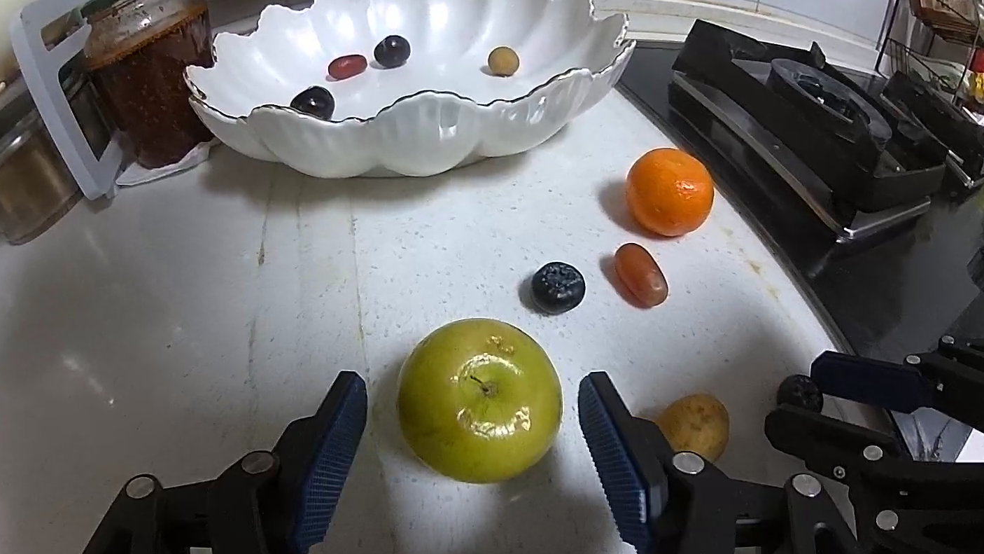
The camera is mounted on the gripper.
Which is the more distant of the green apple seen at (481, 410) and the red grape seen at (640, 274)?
The red grape.
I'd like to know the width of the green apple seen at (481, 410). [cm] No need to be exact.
5 cm.
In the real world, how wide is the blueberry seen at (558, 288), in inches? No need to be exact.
1 in.
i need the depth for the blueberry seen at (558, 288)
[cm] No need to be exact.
16 cm.
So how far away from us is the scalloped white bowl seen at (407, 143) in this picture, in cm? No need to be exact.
17 cm.
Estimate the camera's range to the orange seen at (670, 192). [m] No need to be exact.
0.18 m.
